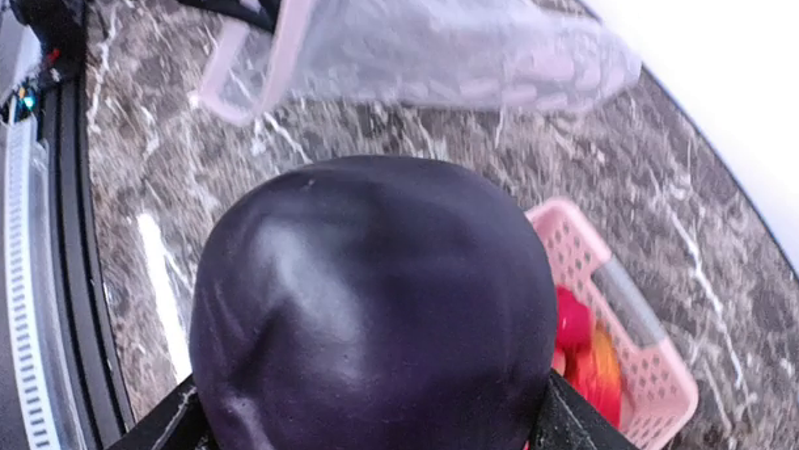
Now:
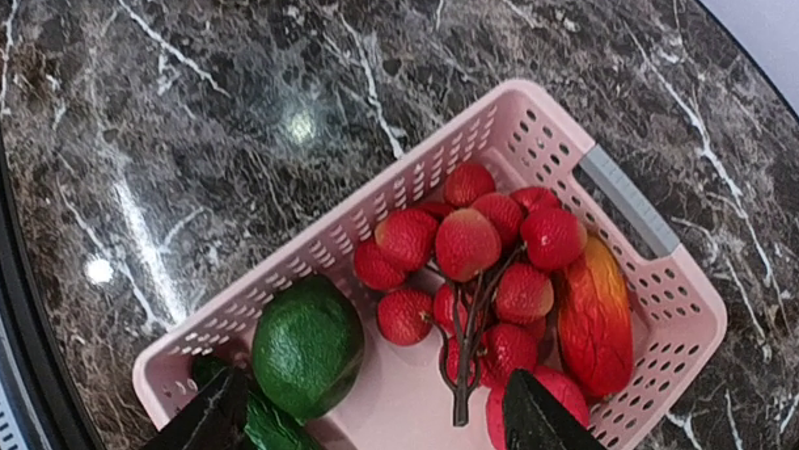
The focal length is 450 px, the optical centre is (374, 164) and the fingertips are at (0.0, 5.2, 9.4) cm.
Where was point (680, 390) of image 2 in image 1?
out of view
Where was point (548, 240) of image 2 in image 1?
[566, 322]
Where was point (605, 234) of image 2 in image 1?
[609, 326]
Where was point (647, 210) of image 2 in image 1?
[644, 309]
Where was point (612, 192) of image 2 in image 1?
[618, 293]
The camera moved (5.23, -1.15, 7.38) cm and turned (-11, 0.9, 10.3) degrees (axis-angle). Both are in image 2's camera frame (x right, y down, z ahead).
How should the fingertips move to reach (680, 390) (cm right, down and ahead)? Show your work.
Same point in image 1: out of view, so can't triangulate
Estimated depth ≈ 18.8 cm
Right of the camera ≈ 17.1 cm
Down from the camera ≈ 12.5 cm
From the fingertips = (right, down, depth) − fingertips = (17.1, 12.5, 18.8) − (0.0, 5.2, 9.4) = (17.1, 7.3, 9.4) cm
Would closing now pinch that exact spot? no
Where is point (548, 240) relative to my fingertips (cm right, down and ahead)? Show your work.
Same point in image 1: (566, 322)
Lens distortion: too large to triangulate
Estimated depth ≈ 23.3 cm
Right of the camera ≈ 9.6 cm
Down from the camera ≈ 4.2 cm
From the fingertips = (right, down, depth) − fingertips = (9.6, 4.2, 23.3) − (0.0, 5.2, 9.4) = (9.6, -1.0, 13.9) cm
Would closing now pinch that exact spot? no
